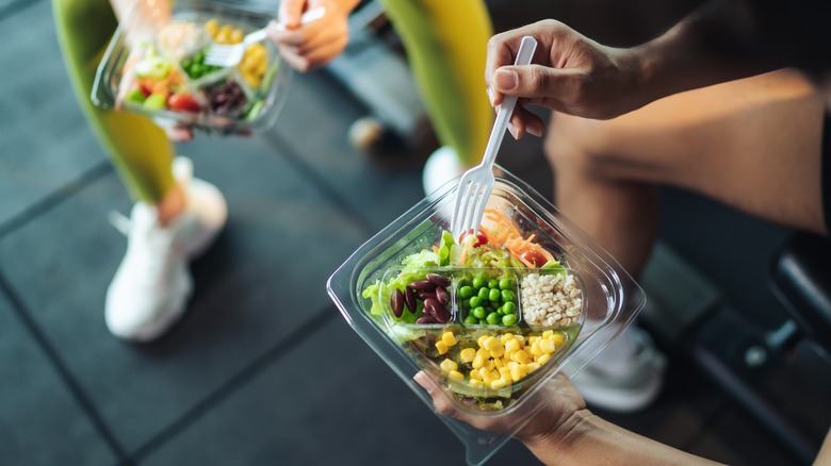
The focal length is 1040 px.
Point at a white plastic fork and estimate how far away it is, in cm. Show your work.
Position in the image: (485, 170)
Endpoints: (457, 238), (532, 38)
Apparent span = sqrt((532 - 457)^2 + (238 - 38)^2) = 214 px
Physical span: about 16.4 cm
Depth = focal length * physical span / apparent span = 1040 * 16.4 / 214 = 79.7 cm
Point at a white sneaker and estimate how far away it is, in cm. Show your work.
Position in the image: (162, 260)
Endpoints: (124, 338), (202, 181)
Apparent span = sqrt((202 - 124)^2 + (338 - 181)^2) = 175 px
Physical span: about 21.1 cm
Depth = focal length * physical span / apparent span = 1040 * 21.1 / 175 = 125.4 cm
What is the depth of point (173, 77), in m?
0.944
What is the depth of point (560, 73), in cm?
76.2
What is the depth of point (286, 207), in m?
1.348
